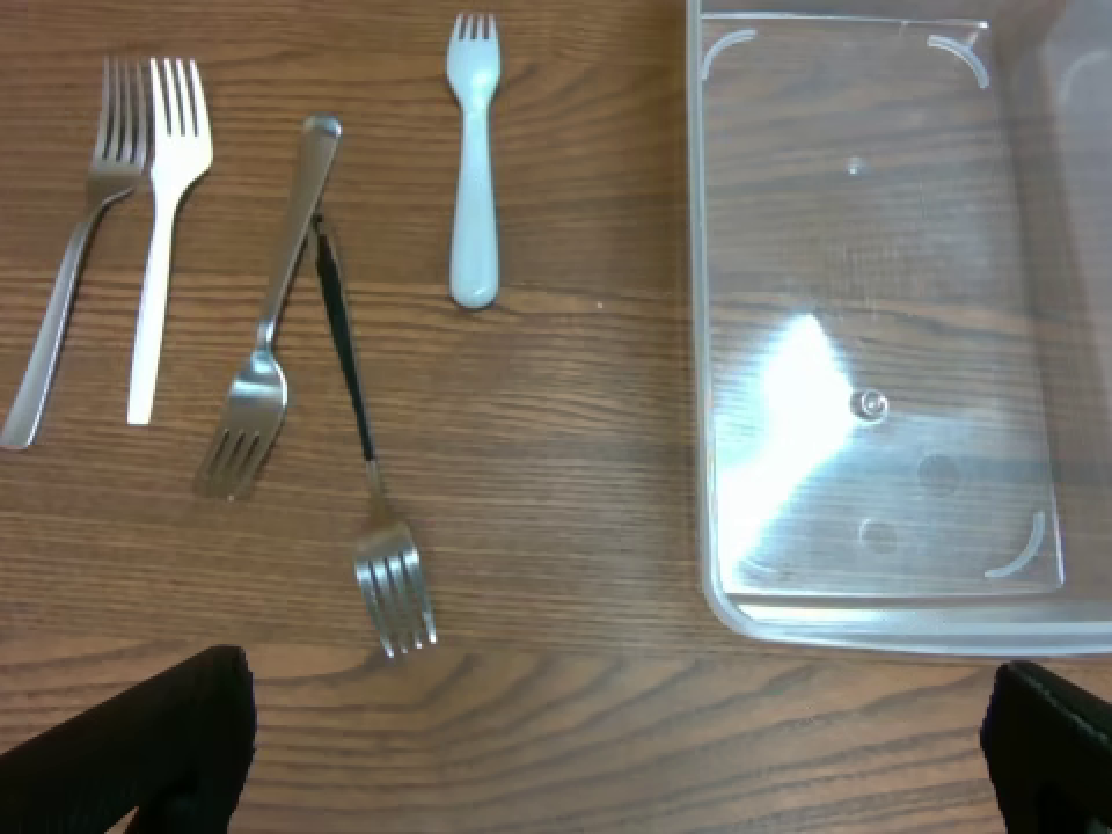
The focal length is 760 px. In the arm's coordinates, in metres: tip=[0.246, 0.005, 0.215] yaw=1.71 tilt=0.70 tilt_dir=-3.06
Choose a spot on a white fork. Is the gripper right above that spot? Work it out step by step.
White fork: pixel (181, 105)
Spot straight below the gripper: (594, 631)
Gap right in the picture ≈ -0.202 m
Gap up in the picture ≈ 0.240 m
Picture right, in the arm's axes = (cos(yaw), sin(yaw)) = (cos(1.71), sin(1.71)) = (-0.139, 0.990)
Picture up, in the arm's axes = (-sin(yaw), cos(yaw)) = (-0.990, -0.139)
Move = gap right · picture right + gap up · picture up = -0.202 · (-0.139, 0.990) + 0.240 · (-0.990, -0.139) = (-0.210, -0.233) m
Target = tip + move = (0.246, 0.005) + (-0.210, -0.233) = (0.036, -0.228) m
Length of the move = √((-0.210)² + (-0.233)²) = 0.314 m
Lined up (within 0.02 m)? 0.314 ≥ 0.02, so no
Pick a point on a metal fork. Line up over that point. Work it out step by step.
Metal fork: pixel (119, 158)
Spot straight below the gripper: (594, 631)
Gap right in the picture ≈ -0.227 m
Gap up in the picture ≈ 0.212 m
Picture right, in the arm's axes = (cos(yaw), sin(yaw)) = (cos(1.71), sin(1.71)) = (-0.139, 0.990)
Picture up, in the arm's axes = (-sin(yaw), cos(yaw)) = (-0.990, -0.139)
Move = gap right · picture right + gap up · picture up = -0.227 · (-0.139, 0.990) + 0.212 · (-0.990, -0.139) = (-0.178, -0.254) m
Target = tip + move = (0.246, 0.005) + (-0.178, -0.254) = (0.068, -0.249) m
Length of the move = √((-0.178)² + (-0.254)²) = 0.310 m
Lined up before moving (within 0.02 m)? 0.310 ≥ 0.02, so no
